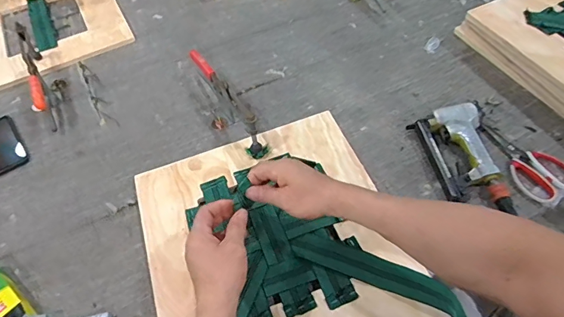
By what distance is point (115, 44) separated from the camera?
103.5 centimetres

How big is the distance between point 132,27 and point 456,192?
2.940ft

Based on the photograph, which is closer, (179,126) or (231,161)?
(231,161)

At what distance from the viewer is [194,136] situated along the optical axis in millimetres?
843

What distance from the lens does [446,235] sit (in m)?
0.463

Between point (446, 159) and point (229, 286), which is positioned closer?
point (229, 286)

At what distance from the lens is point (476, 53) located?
93.1cm

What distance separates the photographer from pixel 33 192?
786 mm

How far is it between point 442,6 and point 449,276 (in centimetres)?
81.9

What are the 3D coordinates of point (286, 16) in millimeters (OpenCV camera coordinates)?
(12, -378, 1092)

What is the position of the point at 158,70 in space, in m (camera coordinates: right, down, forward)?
(-0.296, -0.211, 0.984)

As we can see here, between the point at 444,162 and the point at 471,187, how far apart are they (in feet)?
0.212

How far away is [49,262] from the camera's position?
696 mm

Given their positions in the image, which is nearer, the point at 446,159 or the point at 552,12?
the point at 446,159

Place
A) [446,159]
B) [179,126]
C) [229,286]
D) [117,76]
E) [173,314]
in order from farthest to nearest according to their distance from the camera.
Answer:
1. [117,76]
2. [179,126]
3. [446,159]
4. [173,314]
5. [229,286]

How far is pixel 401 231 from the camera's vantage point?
0.491 m

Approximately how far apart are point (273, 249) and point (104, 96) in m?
0.561

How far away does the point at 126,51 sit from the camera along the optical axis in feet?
3.380

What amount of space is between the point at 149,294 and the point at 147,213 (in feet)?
0.468

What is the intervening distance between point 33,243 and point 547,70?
988 mm

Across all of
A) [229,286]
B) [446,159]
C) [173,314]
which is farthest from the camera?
[446,159]

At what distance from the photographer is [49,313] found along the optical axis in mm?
635

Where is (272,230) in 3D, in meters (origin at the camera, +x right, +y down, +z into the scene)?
(-0.015, 0.120, 0.681)
